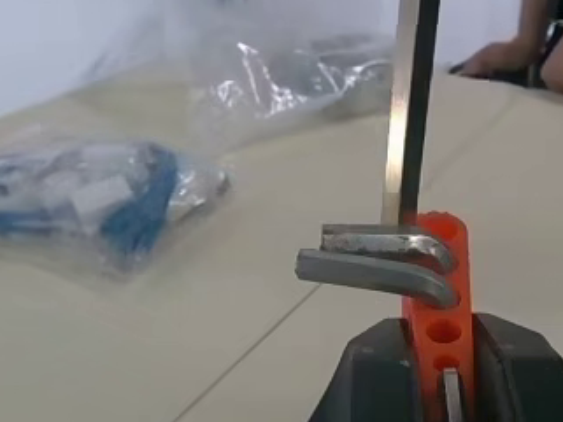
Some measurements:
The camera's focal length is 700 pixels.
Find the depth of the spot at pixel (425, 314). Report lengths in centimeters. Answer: 8.3 cm
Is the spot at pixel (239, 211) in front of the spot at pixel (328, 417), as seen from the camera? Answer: no
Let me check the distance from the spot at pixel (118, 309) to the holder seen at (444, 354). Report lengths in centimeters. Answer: 33.7 cm
